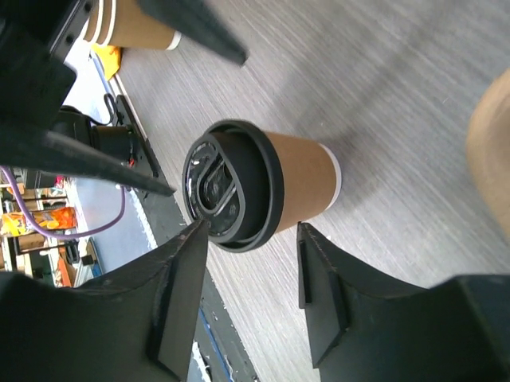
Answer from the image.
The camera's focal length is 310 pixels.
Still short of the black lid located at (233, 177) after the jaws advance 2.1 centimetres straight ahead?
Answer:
Yes.
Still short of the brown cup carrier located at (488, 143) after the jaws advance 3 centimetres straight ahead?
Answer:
No.
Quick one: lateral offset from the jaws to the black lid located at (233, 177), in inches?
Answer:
About 0.4 inches left, I think.
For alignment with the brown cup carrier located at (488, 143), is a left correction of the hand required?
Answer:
No.
